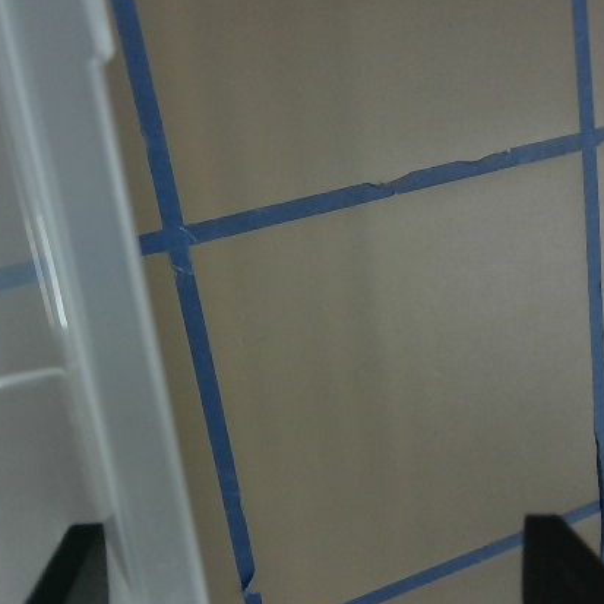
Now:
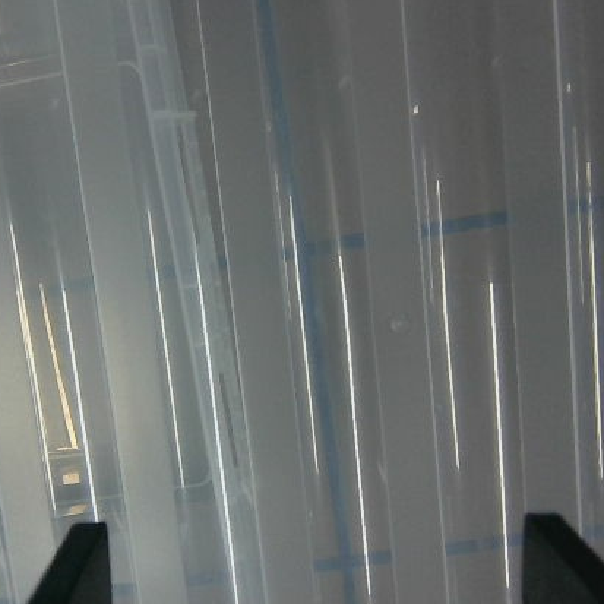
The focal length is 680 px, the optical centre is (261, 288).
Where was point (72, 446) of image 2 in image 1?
out of view
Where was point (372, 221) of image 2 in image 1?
out of view
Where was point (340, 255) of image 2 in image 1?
out of view
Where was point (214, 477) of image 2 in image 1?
out of view
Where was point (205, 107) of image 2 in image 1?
out of view
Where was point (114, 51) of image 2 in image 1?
out of view
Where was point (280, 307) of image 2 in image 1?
out of view
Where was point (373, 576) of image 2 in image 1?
out of view
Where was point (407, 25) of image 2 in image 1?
out of view
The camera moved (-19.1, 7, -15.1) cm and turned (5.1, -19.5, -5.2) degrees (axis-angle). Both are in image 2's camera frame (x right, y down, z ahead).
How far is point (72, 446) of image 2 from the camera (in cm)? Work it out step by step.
In image 1: out of view, so can't triangulate
Depth ≈ 50.6 cm
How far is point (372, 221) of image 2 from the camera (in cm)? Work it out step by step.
In image 1: out of view, so can't triangulate
Depth ≈ 48.0 cm
